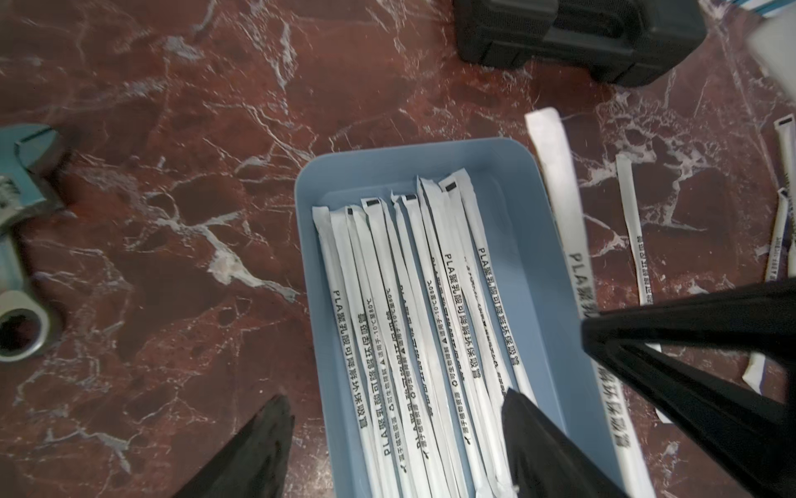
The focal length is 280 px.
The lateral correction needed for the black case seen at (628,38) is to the right.
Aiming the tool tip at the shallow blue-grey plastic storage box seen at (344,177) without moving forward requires 41 millimetres to the left and 36 millimetres up.
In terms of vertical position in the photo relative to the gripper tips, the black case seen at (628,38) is further up.
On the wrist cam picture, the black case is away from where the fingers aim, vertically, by 134 millimetres up.
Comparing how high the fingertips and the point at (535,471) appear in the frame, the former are higher.
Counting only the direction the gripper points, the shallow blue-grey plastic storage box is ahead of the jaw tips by 152 millimetres.
